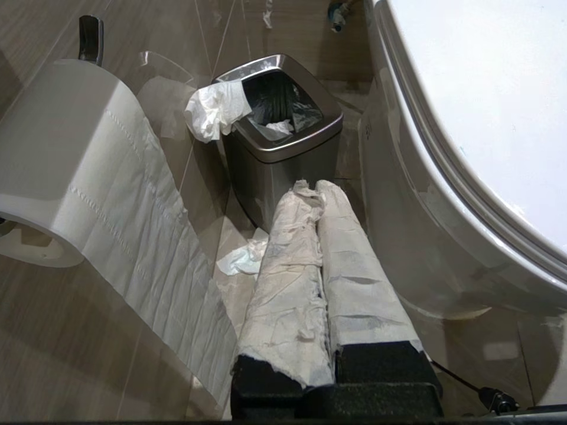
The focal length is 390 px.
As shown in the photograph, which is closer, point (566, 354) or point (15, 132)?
point (15, 132)

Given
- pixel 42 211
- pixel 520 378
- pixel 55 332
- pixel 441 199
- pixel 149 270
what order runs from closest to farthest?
pixel 42 211
pixel 149 270
pixel 55 332
pixel 441 199
pixel 520 378

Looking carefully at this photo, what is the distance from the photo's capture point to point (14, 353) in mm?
271

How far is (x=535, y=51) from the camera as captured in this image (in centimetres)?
45.8

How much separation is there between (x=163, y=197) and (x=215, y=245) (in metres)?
0.523

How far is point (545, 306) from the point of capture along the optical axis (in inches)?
15.69

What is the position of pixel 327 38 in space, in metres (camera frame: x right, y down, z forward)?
(0.114, -0.453, 1.006)

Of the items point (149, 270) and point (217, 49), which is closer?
point (149, 270)

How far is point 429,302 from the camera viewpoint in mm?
615

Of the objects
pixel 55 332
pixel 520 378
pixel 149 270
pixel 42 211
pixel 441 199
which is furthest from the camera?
pixel 520 378

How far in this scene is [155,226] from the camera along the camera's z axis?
258 mm

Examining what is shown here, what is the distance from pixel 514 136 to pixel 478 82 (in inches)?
3.26

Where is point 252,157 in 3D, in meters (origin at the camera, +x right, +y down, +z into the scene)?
(-0.055, -0.096, 0.673)

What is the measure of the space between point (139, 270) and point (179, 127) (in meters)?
0.358

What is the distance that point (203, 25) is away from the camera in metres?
0.611

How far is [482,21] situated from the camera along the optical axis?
0.507 metres

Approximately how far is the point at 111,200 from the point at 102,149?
28mm

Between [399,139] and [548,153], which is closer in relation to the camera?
[548,153]

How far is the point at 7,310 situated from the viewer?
0.863 feet

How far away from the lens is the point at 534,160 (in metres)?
0.374

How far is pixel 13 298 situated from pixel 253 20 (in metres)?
0.912

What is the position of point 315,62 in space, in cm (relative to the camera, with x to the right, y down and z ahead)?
(8.7, -41.7, 107.1)

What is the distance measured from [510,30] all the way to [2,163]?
55.6cm
